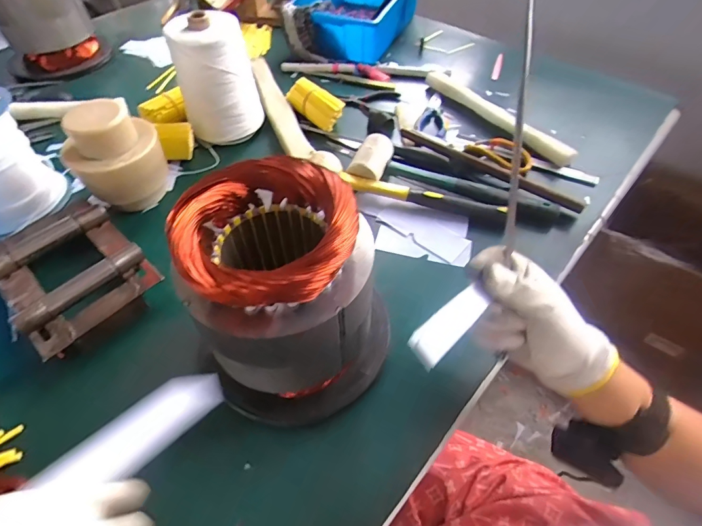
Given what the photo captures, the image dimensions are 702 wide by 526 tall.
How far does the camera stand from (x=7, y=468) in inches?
13.76

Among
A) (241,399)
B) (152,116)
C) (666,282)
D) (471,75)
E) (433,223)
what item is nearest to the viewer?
(241,399)

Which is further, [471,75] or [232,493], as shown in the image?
[471,75]

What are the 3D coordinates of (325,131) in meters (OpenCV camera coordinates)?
(-0.043, -0.219, 0.656)

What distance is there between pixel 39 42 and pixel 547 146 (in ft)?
3.15

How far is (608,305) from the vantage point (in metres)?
1.04

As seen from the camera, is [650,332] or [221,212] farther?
[650,332]

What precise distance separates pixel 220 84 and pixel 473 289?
478 mm

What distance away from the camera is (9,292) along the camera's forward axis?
439mm

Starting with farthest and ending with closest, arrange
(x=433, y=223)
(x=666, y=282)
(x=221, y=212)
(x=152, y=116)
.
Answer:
1. (x=666, y=282)
2. (x=152, y=116)
3. (x=433, y=223)
4. (x=221, y=212)

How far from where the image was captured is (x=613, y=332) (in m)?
1.06

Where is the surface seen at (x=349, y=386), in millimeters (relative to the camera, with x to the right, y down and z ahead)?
(-2, 120, 386)

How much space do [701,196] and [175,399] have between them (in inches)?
54.59

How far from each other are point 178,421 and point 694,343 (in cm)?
124.3

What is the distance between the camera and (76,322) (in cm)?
41.2

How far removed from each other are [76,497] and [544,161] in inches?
25.88

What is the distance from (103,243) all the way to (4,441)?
0.22 meters

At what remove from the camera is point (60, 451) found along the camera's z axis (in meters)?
0.36

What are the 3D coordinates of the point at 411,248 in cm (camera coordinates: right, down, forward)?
(8.0, -1.8, 52.0)

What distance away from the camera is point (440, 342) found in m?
0.28

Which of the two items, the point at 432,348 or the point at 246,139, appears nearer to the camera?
the point at 432,348

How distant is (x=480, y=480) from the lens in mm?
461

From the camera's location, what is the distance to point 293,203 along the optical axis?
340 mm
